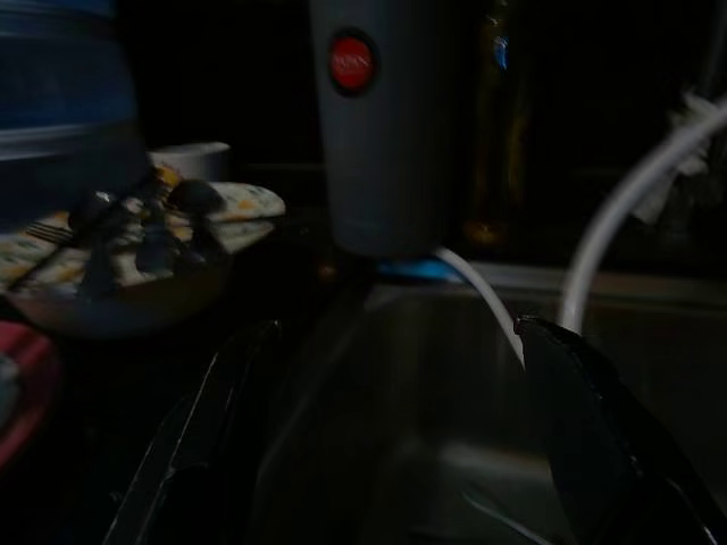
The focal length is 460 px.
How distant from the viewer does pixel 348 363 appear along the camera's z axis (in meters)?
0.338

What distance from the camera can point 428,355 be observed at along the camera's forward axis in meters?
0.395

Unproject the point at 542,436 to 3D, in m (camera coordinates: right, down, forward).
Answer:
(0.038, 0.037, 0.094)

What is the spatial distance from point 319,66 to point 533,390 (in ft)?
1.061

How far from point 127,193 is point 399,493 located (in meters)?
0.340

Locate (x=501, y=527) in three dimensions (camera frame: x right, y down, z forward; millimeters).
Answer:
(120, 228, 384)

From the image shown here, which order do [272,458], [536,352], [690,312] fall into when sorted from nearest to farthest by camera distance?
[536,352], [272,458], [690,312]

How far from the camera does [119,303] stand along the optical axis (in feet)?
0.808

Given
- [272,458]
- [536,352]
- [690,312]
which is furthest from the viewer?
[690,312]

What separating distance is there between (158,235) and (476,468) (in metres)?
0.339

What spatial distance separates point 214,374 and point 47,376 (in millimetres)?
182

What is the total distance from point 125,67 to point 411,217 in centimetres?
37.3

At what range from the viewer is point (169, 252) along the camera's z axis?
10.29 inches

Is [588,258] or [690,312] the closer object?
[588,258]

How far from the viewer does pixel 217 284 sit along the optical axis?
29.9 cm

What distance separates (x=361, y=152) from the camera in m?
0.364

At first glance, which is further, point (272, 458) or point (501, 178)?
point (501, 178)

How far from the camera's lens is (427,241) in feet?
1.296

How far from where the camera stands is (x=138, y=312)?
0.257 meters

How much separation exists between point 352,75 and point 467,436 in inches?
12.98

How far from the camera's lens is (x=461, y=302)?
0.390 meters

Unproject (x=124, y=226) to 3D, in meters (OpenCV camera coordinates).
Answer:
(-0.161, -0.023, 0.311)

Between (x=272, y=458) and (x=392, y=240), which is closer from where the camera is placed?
(x=272, y=458)
